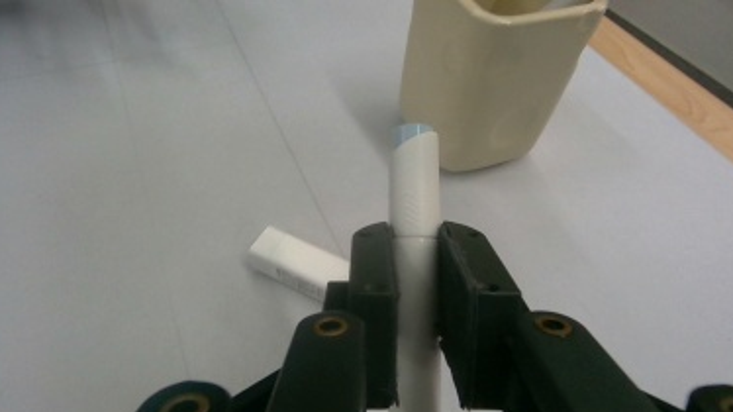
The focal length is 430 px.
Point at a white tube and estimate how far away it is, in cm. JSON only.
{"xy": [298, 263], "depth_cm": 21.0}
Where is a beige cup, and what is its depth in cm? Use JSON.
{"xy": [494, 50], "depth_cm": 20.2}
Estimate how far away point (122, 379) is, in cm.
19.1
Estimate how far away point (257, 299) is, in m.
0.22
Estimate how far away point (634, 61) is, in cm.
42.2
